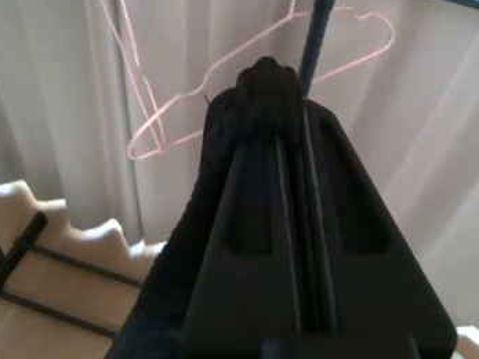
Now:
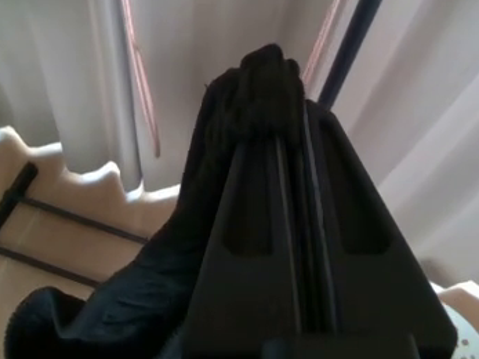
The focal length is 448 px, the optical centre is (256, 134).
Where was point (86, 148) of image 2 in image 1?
[89, 201]
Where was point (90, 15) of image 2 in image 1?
[99, 70]
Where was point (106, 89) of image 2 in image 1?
[112, 136]
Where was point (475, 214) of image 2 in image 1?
[461, 249]
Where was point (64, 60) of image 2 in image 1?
[75, 111]
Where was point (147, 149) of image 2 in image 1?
[149, 195]
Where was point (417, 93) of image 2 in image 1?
[389, 128]
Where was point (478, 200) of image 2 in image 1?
[461, 234]
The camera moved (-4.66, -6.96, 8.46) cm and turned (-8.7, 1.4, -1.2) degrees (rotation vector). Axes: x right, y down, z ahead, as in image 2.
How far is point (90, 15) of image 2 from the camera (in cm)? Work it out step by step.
Match in image 1: (99, 70)
Lens distortion: small
Corrected for the turn = (99, 70) rotated by (8.7, -1.4, 1.2) degrees = (83, -6)
Shift in y = -6 - 15 = -21 px
Pixels from centre = -6 - 134 = -140 px
Depth = (focal length * move down - pixels from centre * move ahead) / shift = (448 * (-6.96) - (-140) * 8.46) / (-21) = (-3118.08 - (-1184.4)) / (-21) = -1933.68 / (-21) = 92.1 cm
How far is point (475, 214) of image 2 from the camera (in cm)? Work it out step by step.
Match in image 1: (461, 249)
Lens distortion: small
Corrected for the turn = (461, 249) rotated by (8.7, -1.4, 1.2) degrees = (441, 182)
Shift in x = 441 - 475 = -34 px
Pixels from centre = 441 - 256 = 185 px
Depth = (focal length * move right - pixels from centre * move ahead) / shift = (448 * (-4.66) - 185 * 8.46) / (-34) = (-2087.68 - 1565.1) / (-34) = -3652.78 / (-34) = 107.4 cm
